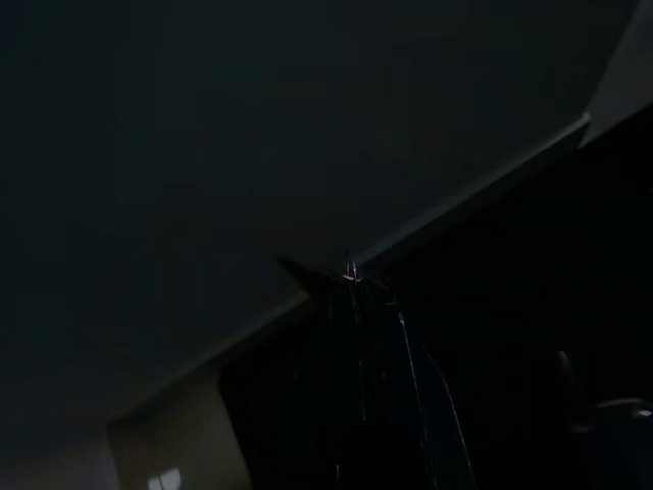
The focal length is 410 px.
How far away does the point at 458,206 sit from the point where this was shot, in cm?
approximately 65.0 cm
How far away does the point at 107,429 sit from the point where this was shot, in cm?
approximately 77.3 cm
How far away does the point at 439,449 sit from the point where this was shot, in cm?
approximately 6.1 cm
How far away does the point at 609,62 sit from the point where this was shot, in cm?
approximately 49.1 cm
